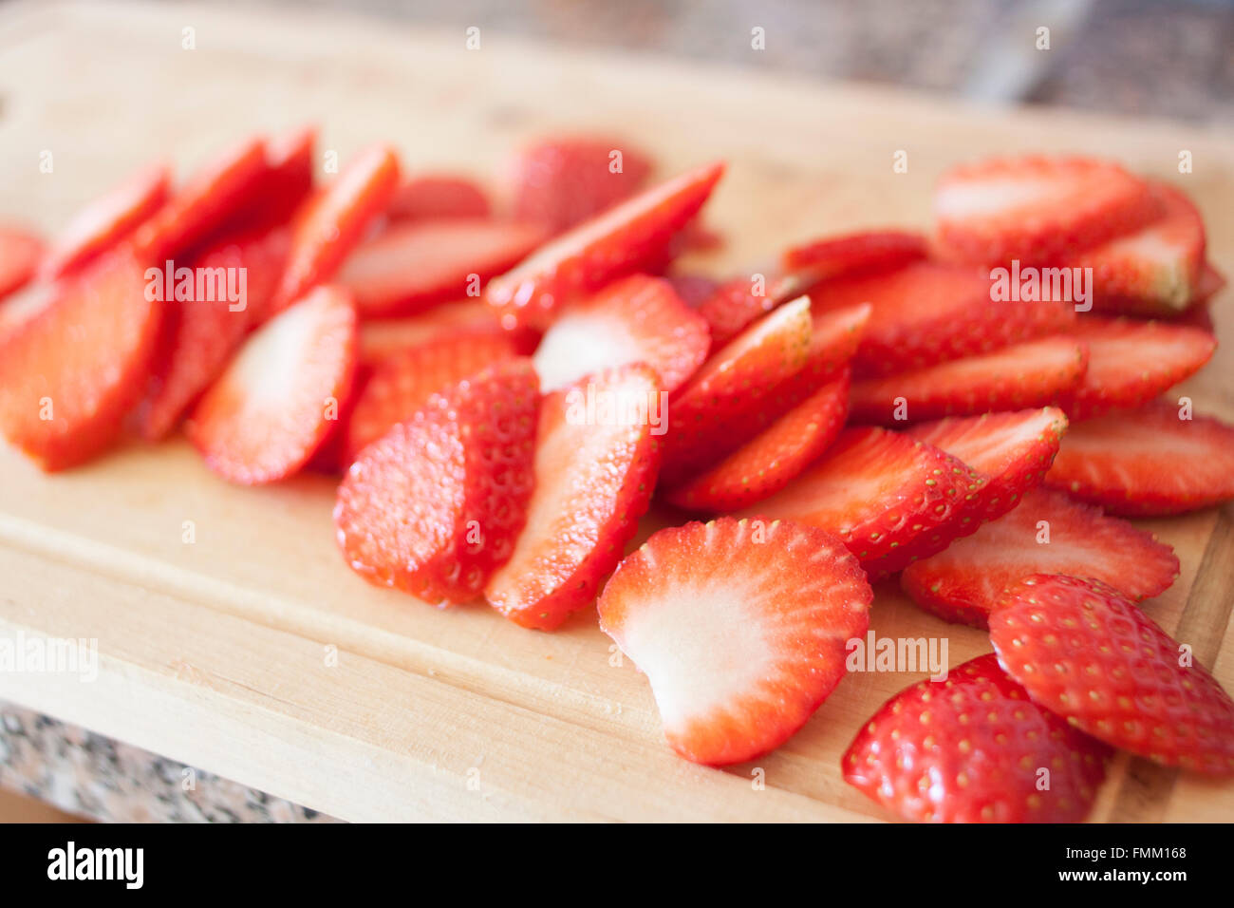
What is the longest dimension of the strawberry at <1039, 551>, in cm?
Approximately 3.5 centimetres.
